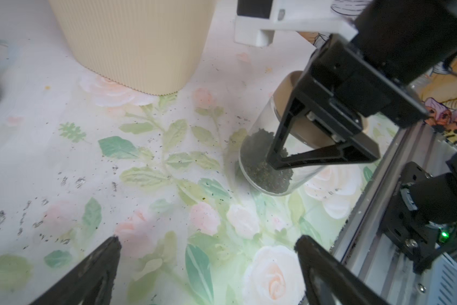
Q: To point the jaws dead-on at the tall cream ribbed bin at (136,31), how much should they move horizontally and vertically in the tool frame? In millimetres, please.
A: left 86 millimeters, up 102 millimeters
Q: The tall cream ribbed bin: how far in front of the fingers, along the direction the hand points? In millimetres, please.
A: ~179 millimeters
